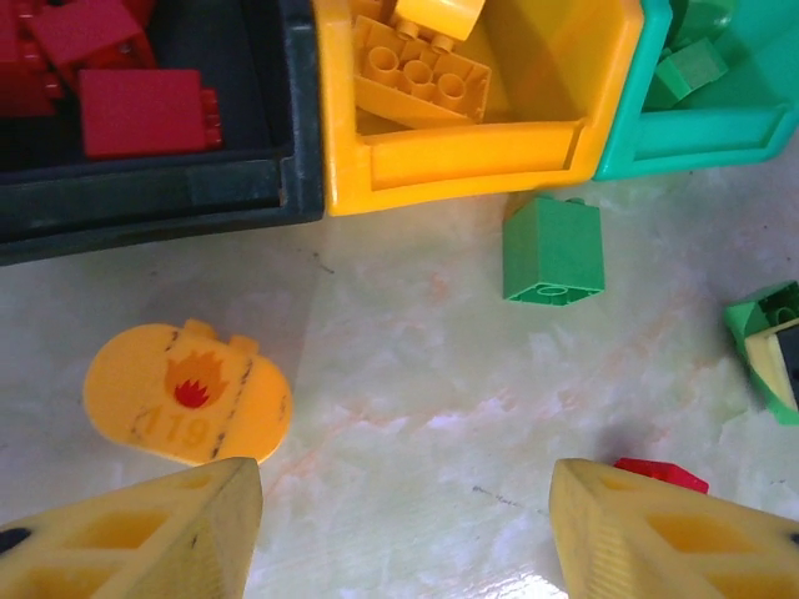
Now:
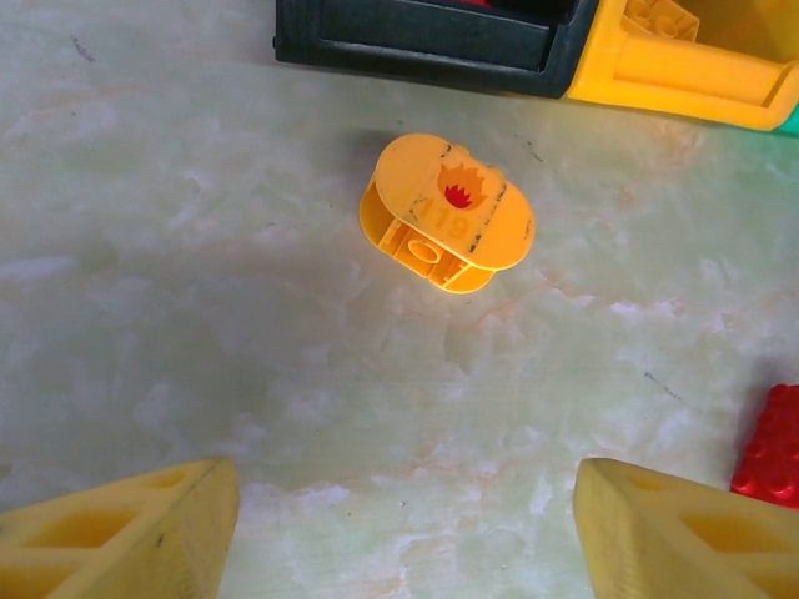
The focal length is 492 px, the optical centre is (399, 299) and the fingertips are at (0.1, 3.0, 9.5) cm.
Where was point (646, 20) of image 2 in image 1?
[425, 86]
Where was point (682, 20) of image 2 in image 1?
[471, 73]
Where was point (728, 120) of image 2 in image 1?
[532, 186]
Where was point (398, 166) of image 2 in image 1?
[111, 380]
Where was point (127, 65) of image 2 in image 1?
out of view
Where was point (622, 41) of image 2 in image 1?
[367, 154]
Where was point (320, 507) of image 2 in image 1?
out of view
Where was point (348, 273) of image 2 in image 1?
[111, 477]
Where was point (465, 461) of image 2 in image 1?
out of view
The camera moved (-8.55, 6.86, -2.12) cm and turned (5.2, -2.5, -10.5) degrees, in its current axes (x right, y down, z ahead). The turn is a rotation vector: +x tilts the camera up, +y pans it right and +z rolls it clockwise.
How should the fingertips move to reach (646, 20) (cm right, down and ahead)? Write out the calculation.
Match in image 1: (425, 86)
Lens distortion: small
Without the rotation = (425, 86) rotated by (-5.2, 2.5, 10.5) degrees = (479, 146)
Shift in x = 479 - 646 = -167 px
Pixels from centre = 479 - 399 = 80 px
Depth = (focal length * move right - pixels from centre * move ahead) / shift = (492 * (-8.55) - 80 * (-2.12)) / (-167) = (-4206.6 - (-169.6)) / (-167) = -4037 / (-167) = 24.2 cm
Right of the camera: about 12.3 cm
Down from the camera: about -13.9 cm
From the fingertips = (right, down, depth) - fingertips = (12.3, -13.9, 24.2) - (0.1, 3.0, 9.5) = (12.2, -16.9, 14.7) cm
Would closing now pinch that exact spot? no
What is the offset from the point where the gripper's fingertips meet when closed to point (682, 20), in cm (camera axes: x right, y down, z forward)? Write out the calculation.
Match in image 1: (471, 73)
Lens distortion: small
Without the rotation = (471, 73) rotated by (-5.2, 2.5, 10.5) degrees = (525, 141)
Shift in x = 525 - 682 = -157 px
Pixels from centre = 525 - 399 = 126 px
Depth = (focal length * move right - pixels from centre * move ahead) / shift = (492 * (-8.55) - 126 * (-2.12)) / (-157) = (-4206.6 - (-267.12)) / (-157) = -3939.48 / (-157) = 25.1 cm
Right of the camera: about 14.6 cm
Down from the camera: about -14.4 cm
From the fingertips = (right, down, depth) - fingertips = (14.6, -14.4, 25.1) - (0.1, 3.0, 9.5) = (14.5, -17.4, 15.6) cm
Would closing now pinch that exact spot? no
